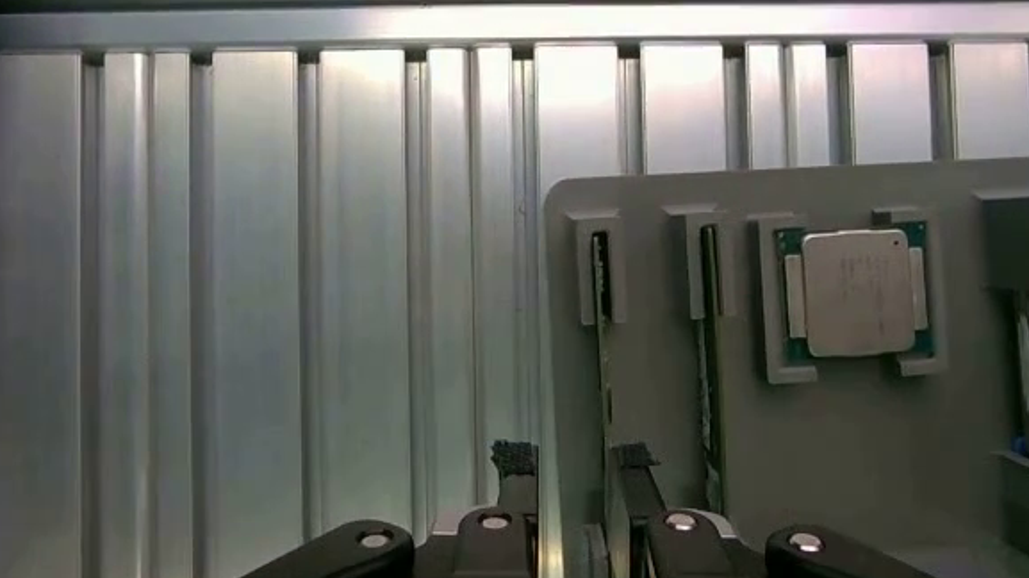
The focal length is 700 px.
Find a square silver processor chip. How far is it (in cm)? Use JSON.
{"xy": [855, 270], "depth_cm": 24.0}
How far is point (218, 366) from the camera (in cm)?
25.3
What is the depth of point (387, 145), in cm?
25.9
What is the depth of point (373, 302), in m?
0.256
